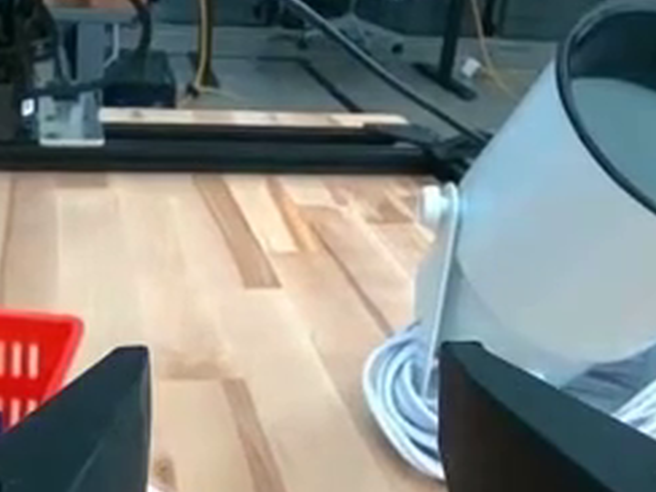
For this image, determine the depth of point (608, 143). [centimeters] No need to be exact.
37
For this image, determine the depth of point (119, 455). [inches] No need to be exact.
3
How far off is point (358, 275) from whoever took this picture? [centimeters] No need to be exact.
57
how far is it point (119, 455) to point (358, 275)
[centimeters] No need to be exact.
48
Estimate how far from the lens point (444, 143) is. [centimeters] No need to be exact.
79
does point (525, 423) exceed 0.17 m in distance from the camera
No.
